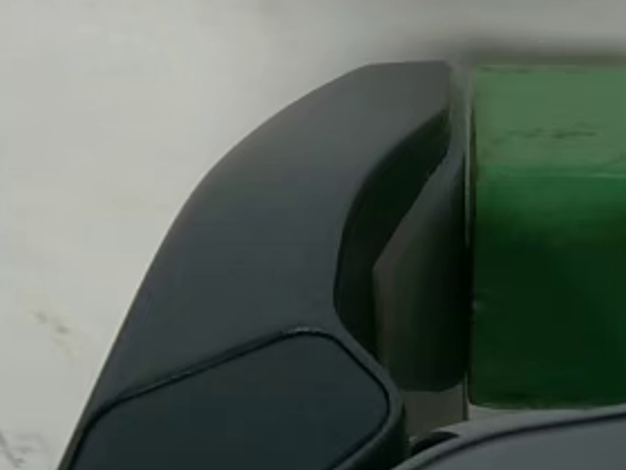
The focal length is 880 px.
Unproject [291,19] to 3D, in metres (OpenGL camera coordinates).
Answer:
(-0.004, 0.044, -0.180)

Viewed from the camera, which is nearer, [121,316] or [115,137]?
[115,137]

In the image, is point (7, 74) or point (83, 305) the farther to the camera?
point (83, 305)

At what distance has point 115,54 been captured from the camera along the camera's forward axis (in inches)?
7.31

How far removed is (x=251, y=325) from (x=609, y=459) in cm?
3.4

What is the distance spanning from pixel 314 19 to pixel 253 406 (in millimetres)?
121

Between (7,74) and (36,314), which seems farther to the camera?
(36,314)

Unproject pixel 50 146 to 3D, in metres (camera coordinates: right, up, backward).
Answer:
(-0.056, 0.019, -0.198)

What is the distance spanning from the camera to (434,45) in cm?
18.0

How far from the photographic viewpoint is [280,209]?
9.4cm

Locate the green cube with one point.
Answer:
[618,231]

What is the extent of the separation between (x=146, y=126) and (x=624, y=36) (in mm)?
105

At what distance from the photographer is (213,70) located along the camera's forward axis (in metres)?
0.186

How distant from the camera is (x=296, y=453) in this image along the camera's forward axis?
0.069 metres

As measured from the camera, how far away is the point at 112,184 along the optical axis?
0.660ft

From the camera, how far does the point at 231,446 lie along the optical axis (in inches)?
2.79

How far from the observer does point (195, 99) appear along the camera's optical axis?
0.624 ft
